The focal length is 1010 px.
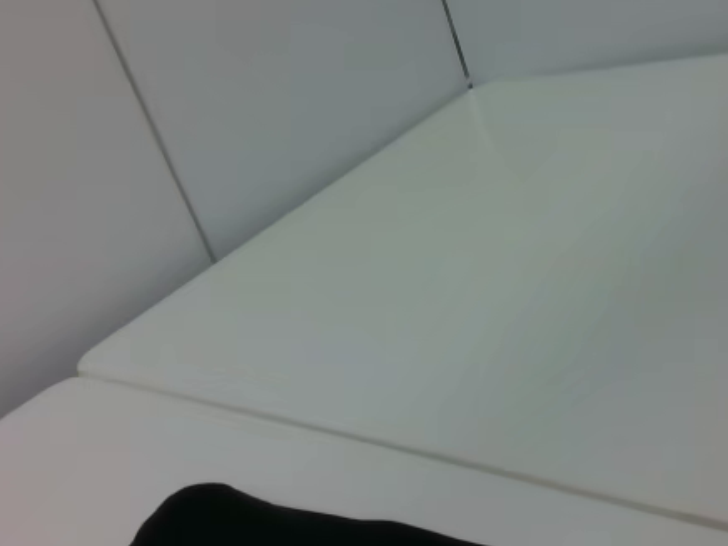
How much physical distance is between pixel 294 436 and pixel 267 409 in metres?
0.05

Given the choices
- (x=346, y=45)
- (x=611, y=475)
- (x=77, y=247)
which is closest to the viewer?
(x=611, y=475)

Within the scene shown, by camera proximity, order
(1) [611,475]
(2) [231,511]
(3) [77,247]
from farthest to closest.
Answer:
(3) [77,247] > (2) [231,511] > (1) [611,475]

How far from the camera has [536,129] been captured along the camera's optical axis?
947 millimetres

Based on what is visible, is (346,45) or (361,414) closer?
(361,414)

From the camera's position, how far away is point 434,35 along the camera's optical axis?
1.10 metres

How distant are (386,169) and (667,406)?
1.788 feet

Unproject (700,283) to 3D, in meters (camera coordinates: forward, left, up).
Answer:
(0.596, -0.200, -0.006)

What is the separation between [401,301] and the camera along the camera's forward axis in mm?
719

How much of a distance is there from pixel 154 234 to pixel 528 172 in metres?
0.34

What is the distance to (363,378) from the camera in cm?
63.9

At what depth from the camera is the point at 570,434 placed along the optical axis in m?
0.51

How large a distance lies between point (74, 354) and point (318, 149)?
1.022 ft

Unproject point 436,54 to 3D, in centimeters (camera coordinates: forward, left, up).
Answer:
(111.1, -8.0, 24.3)

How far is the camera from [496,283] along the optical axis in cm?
69.2

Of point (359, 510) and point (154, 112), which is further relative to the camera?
point (154, 112)

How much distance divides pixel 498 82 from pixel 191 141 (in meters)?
0.37

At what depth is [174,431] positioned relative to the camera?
671 mm

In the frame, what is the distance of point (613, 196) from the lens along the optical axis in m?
0.75

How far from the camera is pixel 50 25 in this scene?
2.736 feet

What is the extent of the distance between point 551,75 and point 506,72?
0.06 m

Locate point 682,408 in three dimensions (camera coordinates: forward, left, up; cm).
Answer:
(49.6, -15.6, -6.6)

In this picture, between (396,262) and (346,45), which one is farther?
(346,45)
